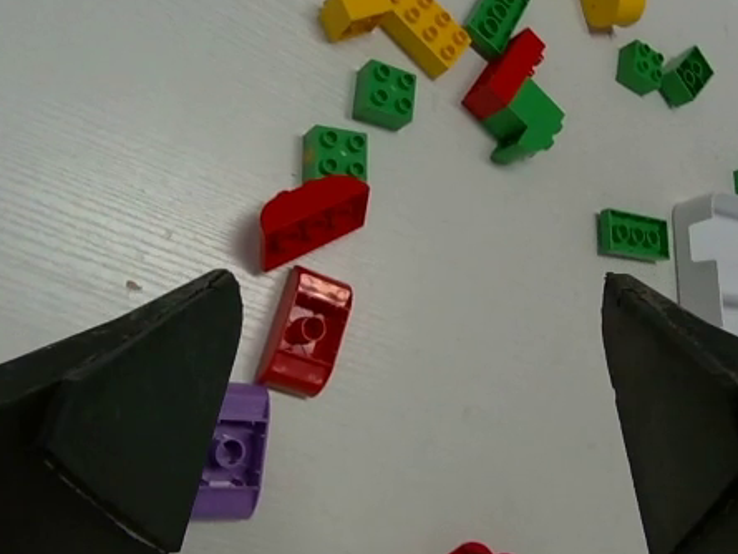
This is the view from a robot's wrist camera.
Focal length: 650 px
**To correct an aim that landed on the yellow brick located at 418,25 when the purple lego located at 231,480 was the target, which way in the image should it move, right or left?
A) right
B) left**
B) left

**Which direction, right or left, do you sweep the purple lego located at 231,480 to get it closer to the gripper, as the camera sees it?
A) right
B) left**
A) right

